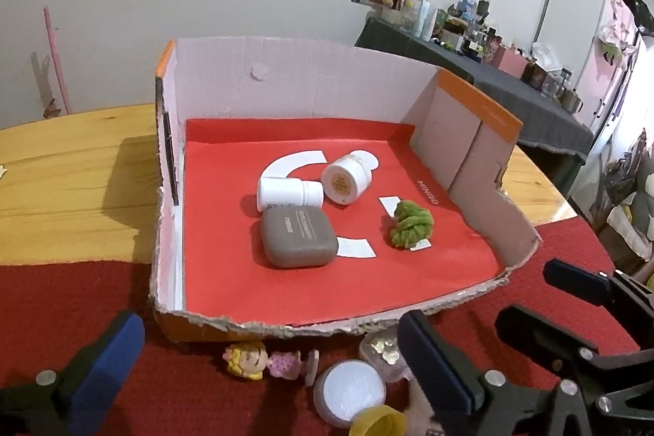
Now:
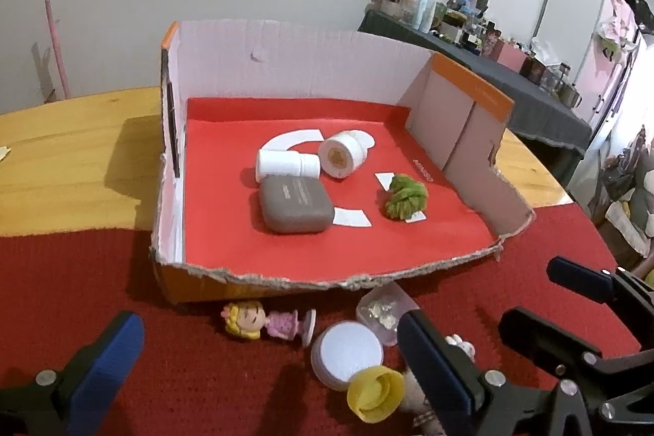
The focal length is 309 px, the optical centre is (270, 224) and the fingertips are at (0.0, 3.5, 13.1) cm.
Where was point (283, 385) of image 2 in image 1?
[286, 424]
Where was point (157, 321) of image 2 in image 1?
[158, 361]
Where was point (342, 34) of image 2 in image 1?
[346, 51]
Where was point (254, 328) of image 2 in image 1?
[257, 370]
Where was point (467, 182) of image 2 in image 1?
[473, 204]
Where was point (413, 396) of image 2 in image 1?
[414, 432]
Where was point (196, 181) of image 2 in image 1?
[195, 209]
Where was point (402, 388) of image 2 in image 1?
[404, 425]
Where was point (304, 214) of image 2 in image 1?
[307, 248]
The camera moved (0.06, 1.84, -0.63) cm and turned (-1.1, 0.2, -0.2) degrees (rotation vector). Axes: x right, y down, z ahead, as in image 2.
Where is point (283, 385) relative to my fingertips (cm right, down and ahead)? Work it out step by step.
Same point in image 1: (286, 424)
Lens distortion: too large to triangulate
Estimated depth ≈ 14.7 cm
Right of the camera ≈ 0.7 cm
Down from the camera ≈ 8.5 cm
From the fingertips = (right, down, depth) − fingertips = (0.7, 8.5, 14.7) − (0.0, 3.5, 13.1) = (0.7, 5.0, 1.6) cm
Would the fingertips close on that exact spot? no
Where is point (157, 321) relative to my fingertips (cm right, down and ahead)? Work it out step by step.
Same point in image 1: (158, 361)
Lens distortion: too large to triangulate
Estimated depth ≈ 16.3 cm
Right of the camera ≈ -6.5 cm
Down from the camera ≈ 5.6 cm
From the fingertips = (right, down, depth) − fingertips = (-6.5, 5.6, 16.3) − (0.0, 3.5, 13.1) = (-6.5, 2.1, 3.2) cm
Would the fingertips close on that exact spot? no
